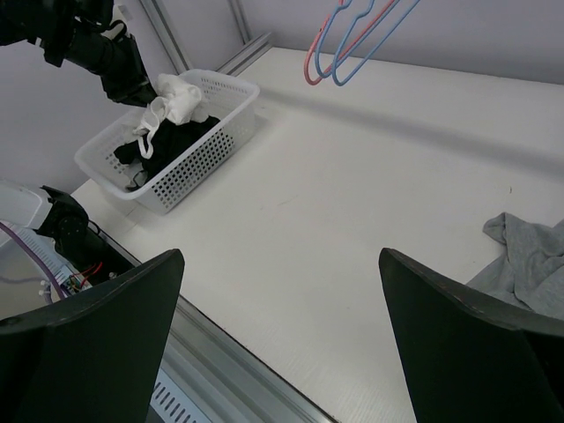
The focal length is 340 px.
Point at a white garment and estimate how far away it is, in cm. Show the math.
Pixel: (181, 101)
Edge pixels: (134, 130), (197, 87)
Size in pixels = √((197 − 134)² + (130 − 87)²) = 76 px
Physical size ≈ 14.5 cm
Distance from the camera = focal length × physical size / size in pixels = 340 × 14.5 / 76 = 64.9 cm
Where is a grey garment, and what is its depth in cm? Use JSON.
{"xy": [525, 278], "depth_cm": 41.4}
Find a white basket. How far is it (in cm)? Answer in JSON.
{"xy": [230, 94], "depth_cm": 76.5}
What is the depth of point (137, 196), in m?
0.579
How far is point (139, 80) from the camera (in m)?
0.567
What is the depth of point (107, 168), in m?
0.762
